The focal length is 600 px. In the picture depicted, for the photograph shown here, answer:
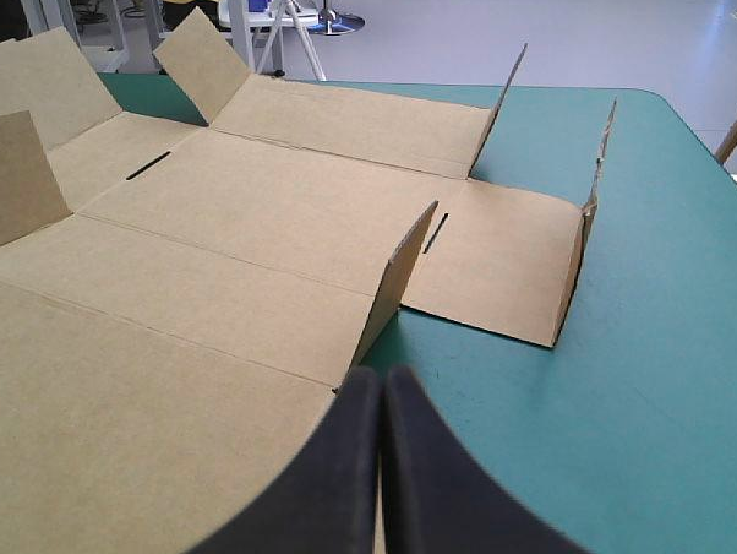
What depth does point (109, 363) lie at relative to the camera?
14.27 inches

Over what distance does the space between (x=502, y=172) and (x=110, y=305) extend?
35.6 centimetres

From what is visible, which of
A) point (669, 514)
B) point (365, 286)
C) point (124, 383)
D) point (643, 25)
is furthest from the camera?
point (643, 25)

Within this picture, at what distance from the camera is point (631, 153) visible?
600 millimetres

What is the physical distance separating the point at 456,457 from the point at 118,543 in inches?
9.75

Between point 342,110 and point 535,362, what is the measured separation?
39.7 centimetres

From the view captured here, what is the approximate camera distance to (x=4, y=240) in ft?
1.502

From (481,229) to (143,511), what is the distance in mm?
314

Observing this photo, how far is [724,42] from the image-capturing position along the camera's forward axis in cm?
295.0

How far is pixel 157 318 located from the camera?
15.56 inches

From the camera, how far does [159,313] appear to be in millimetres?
398

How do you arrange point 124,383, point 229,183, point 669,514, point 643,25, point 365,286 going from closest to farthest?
point 669,514
point 124,383
point 365,286
point 229,183
point 643,25

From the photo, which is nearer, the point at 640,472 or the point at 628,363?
the point at 640,472

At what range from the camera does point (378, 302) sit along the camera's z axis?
344 mm

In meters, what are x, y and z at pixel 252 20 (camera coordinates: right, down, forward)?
(-0.388, -0.862, 2.010)

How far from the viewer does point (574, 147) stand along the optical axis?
1.997 feet

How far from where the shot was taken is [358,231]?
482 millimetres

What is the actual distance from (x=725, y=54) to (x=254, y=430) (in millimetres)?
3224

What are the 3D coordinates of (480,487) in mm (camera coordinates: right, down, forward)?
(14, 27, 79)

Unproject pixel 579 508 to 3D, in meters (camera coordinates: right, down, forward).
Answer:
(0.102, 0.112, 0.300)

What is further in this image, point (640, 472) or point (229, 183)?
point (229, 183)

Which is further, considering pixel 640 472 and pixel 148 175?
pixel 148 175

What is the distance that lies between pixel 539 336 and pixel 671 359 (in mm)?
80
